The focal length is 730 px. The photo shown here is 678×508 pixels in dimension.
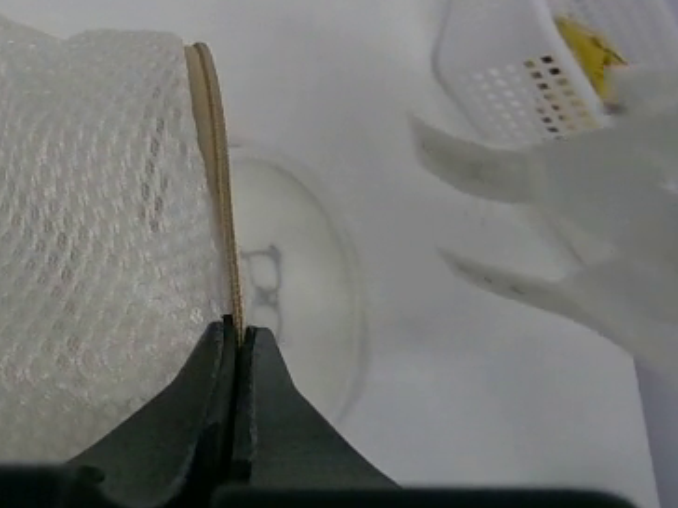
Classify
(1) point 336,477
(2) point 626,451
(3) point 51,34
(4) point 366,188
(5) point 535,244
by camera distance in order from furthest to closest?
1. (2) point 626,451
2. (5) point 535,244
3. (4) point 366,188
4. (3) point 51,34
5. (1) point 336,477

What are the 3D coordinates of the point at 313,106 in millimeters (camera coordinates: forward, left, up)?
(436, 16, 88)

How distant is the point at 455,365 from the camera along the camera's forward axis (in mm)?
496

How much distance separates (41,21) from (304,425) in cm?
27.1

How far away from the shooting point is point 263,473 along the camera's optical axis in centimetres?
7.5

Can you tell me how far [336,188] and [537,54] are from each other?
0.171 metres

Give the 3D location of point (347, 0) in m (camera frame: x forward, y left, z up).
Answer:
(0.489, -0.005, 0.169)

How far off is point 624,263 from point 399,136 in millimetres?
257

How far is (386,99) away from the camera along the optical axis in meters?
0.500

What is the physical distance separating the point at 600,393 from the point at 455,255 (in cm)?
26.1

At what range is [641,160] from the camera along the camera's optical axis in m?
0.258

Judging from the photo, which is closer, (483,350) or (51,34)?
(51,34)

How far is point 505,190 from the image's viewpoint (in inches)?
11.15

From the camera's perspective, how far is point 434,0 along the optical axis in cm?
58.6

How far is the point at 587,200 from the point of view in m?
0.270

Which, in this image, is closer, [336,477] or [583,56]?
[336,477]

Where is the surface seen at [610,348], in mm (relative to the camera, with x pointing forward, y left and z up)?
(712, -254, -90)

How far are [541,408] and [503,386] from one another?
5.7 cm

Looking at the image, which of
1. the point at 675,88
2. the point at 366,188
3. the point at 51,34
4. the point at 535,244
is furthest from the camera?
the point at 535,244

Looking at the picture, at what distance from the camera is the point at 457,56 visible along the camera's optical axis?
540 mm

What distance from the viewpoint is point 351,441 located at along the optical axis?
40.0 cm

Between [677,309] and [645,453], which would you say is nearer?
[677,309]

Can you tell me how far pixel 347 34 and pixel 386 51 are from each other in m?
0.043
